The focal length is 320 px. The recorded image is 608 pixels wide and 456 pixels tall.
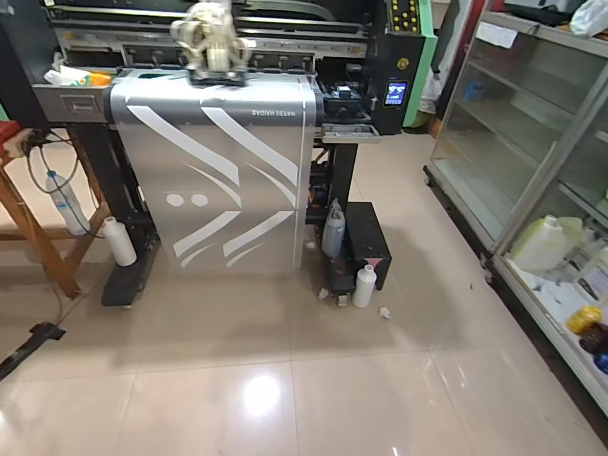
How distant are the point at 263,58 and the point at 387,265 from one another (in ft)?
3.446

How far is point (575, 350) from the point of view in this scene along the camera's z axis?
1.305 meters

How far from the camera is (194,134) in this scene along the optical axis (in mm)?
1005

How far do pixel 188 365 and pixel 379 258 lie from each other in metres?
0.969

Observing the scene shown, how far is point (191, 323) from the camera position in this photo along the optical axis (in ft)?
4.772

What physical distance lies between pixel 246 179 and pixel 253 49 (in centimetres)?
46.9

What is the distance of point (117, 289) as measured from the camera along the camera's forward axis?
133.4 centimetres

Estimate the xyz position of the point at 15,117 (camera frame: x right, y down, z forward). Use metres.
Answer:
(-0.893, -0.342, 0.983)

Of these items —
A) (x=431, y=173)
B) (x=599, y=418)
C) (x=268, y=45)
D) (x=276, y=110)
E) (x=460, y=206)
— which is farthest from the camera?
(x=431, y=173)

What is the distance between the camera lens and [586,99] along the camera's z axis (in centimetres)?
139.9

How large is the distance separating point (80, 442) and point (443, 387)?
53.48 inches

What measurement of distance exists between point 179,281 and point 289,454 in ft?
3.047

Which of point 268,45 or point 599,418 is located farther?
point 599,418

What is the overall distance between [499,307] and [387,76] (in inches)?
53.47

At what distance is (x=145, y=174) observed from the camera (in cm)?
109.2

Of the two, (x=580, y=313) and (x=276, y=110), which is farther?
(x=580, y=313)

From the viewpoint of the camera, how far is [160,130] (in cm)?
98.5

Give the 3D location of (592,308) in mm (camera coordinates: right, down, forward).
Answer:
(1184, 329, 1304)

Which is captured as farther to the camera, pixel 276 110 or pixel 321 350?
pixel 321 350

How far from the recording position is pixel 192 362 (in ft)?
4.447

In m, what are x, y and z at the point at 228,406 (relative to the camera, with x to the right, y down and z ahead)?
(-0.275, 0.647, 1.151)

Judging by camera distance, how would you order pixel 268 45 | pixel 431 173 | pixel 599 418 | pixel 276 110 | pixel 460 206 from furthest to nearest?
pixel 431 173, pixel 460 206, pixel 599 418, pixel 268 45, pixel 276 110

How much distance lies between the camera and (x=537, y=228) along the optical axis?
5.096ft
